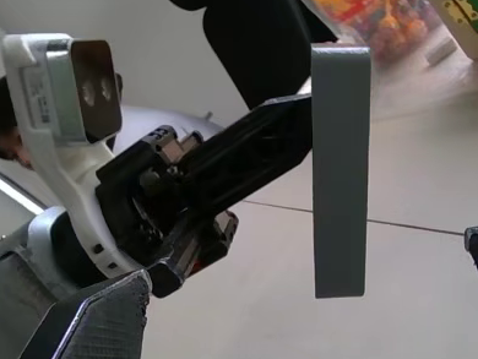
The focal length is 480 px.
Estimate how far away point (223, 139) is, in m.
0.19
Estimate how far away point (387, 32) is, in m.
0.56
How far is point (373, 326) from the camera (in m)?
0.31
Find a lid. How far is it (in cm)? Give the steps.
Position in the image: (341, 169)
Opposite edges: (313, 170), (368, 170)
Size in pixels = 368 − 313 = 55 px
True size ≈ 1.5 cm
Distance from the camera = focal length × true size ÷ size in pixels = 480 × 1.5 ÷ 55 = 13.1 cm
